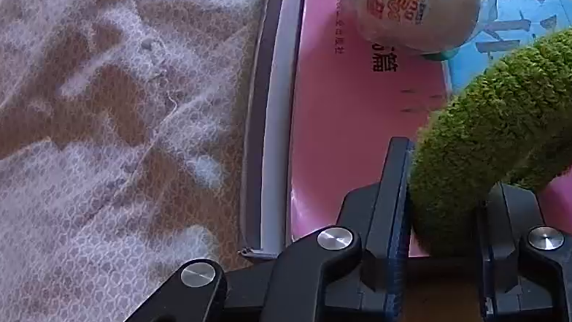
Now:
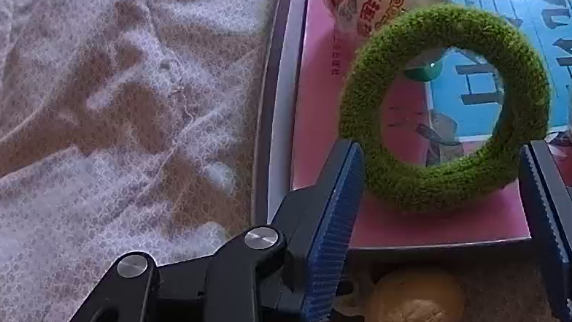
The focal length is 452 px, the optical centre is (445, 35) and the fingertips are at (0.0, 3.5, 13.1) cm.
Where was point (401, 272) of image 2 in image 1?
[425, 286]
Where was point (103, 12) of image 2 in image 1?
out of view
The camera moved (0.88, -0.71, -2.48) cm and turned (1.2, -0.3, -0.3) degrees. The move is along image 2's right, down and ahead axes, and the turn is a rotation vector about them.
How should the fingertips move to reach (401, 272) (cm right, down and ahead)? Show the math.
Match in image 1: (425, 286)
Lens distortion: noticeable, but triangulation still works here
Without the rotation = (425, 286) rotated by (-1.2, 0.3, 0.3) degrees = (426, 298)
Disparity in y = 298 - 272 = 26 px
Pixels from centre = 298 - 35 = 263 px
Depth = (focal length · move down - pixels from centre · move ahead) / disparity = (452 · (-0.71) - 263 · (-2.48)) / 26 = (-320.92 - (-652.24)) / 26 = 331.32 / 26 = 12.7 cm
Right of the camera ≈ -1.4 cm
Down from the camera ≈ 7.4 cm
From the fingertips = (right, down, depth) - fingertips = (-1.4, 7.4, 12.7) - (0.0, 3.5, 13.1) = (-1.4, 3.9, -0.4) cm
Between the fingers? no
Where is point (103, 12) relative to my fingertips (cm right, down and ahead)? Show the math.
Match in image 1: out of view, so can't triangulate
Depth by eye ≈ 19.2 cm
Right of the camera ≈ -18.4 cm
Down from the camera ≈ -1.3 cm
From the fingertips = (right, down, depth) - fingertips = (-18.4, -1.3, 19.2) - (0.0, 3.5, 13.1) = (-18.4, -4.8, 6.1) cm
Between the fingers? no
